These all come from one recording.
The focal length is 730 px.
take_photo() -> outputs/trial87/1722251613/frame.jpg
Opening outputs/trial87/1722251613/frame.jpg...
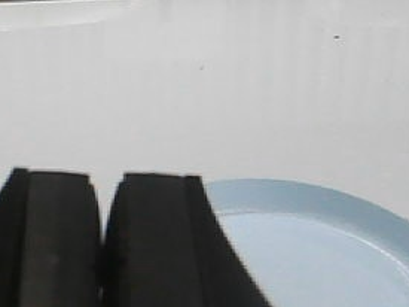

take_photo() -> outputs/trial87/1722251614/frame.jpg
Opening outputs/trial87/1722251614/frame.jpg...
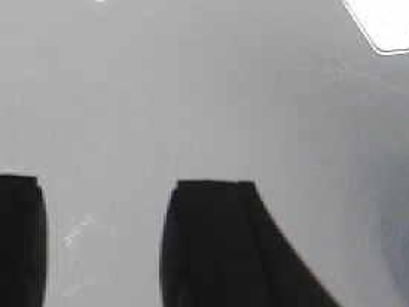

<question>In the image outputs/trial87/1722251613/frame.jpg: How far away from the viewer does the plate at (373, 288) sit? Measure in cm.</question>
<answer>The depth of the plate at (373, 288) is 42 centimeters.</answer>
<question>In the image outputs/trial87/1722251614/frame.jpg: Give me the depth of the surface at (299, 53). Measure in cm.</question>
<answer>Along the camera's viewing axis, the surface at (299, 53) is 55 centimeters out.</answer>
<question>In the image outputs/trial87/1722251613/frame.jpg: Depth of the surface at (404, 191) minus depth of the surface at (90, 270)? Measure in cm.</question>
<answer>Along the optical axis, the surface at (404, 191) is offset behind the surface at (90, 270) by 41 centimeters.</answer>
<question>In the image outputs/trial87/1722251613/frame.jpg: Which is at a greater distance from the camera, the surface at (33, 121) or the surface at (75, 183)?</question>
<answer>Between the surface at (33, 121) and the surface at (75, 183), the more distant from the lens is the surface at (33, 121).</answer>
